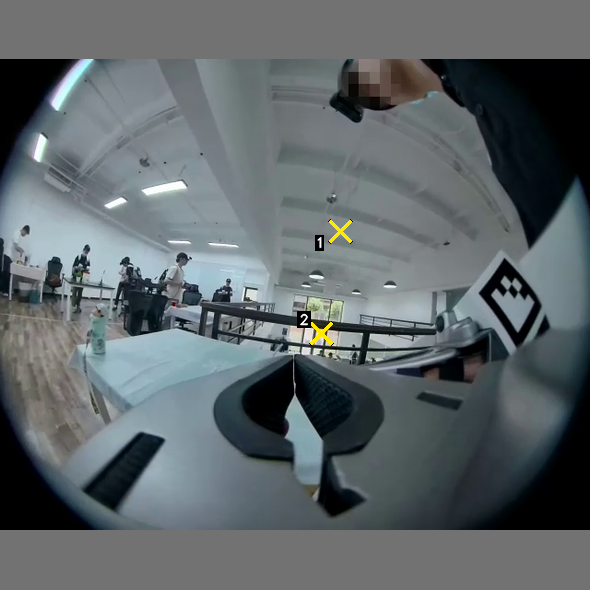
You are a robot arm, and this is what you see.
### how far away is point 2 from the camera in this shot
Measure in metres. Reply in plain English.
Estimated at 8.03 m.

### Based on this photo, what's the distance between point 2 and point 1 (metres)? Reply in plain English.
~5.94 m

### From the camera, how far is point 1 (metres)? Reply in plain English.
Close to 4.14 m.

